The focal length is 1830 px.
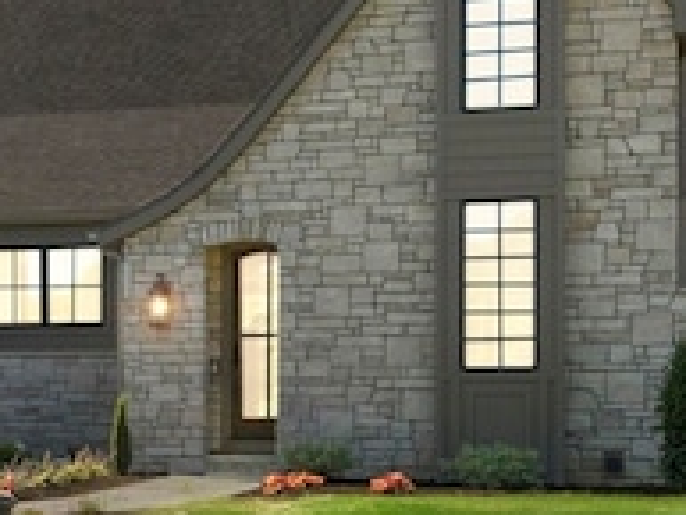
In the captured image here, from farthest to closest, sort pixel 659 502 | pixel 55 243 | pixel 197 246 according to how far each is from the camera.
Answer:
pixel 55 243, pixel 197 246, pixel 659 502

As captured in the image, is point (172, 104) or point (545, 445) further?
point (172, 104)

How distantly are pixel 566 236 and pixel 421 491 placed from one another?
11.5ft

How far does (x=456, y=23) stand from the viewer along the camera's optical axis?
22.0 m

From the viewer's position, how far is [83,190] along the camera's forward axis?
88.1 feet

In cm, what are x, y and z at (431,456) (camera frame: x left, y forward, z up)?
(-102, 2196, -234)

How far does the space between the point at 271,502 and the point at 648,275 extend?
5.59 meters

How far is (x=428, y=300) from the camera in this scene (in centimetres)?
2197

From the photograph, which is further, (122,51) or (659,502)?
(122,51)

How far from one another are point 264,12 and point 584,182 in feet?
32.9

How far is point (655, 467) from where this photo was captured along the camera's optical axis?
845 inches

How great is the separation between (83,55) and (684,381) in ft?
42.6

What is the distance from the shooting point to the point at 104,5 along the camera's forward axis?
102 ft

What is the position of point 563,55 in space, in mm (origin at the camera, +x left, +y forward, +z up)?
(-2527, 21803, 2356)

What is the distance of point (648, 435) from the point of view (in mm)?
21553

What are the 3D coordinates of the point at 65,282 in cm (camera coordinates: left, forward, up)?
(407, 2675, -37)

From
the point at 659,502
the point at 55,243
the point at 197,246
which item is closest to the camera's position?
the point at 659,502

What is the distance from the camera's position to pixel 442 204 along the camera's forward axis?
2192 centimetres

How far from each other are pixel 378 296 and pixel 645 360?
3.13 metres

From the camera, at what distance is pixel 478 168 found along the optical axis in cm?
2187

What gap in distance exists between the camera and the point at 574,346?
21.7 metres

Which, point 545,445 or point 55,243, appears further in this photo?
point 55,243

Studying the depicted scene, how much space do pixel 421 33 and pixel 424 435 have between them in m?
4.77
